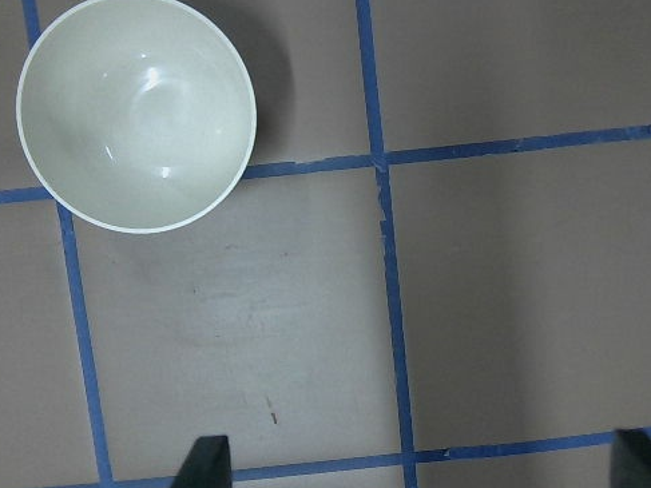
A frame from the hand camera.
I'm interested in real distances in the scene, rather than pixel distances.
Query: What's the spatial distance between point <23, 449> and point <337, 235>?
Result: 300 mm
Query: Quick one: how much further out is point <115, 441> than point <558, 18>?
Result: 70 mm
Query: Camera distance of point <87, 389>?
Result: 499 mm
